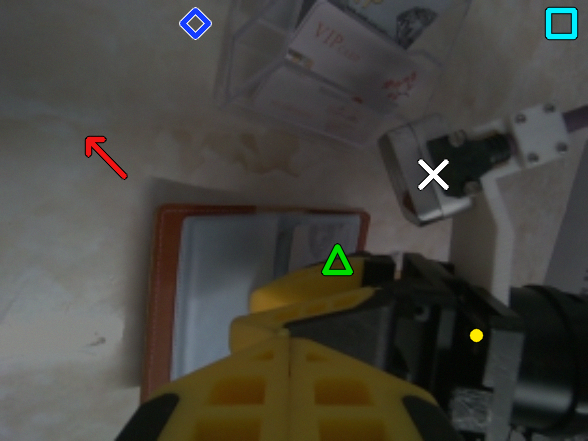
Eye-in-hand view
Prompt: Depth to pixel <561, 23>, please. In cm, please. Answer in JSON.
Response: {"result_cm": 40}

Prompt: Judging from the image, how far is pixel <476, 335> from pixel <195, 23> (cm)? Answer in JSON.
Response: {"result_cm": 17}

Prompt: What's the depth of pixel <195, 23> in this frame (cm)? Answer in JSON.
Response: {"result_cm": 16}

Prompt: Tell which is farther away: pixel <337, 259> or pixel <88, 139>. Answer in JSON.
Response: {"result": "pixel <337, 259>"}

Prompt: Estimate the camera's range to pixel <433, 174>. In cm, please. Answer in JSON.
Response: {"result_cm": 13}

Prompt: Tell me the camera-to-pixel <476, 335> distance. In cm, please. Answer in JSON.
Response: {"result_cm": 11}

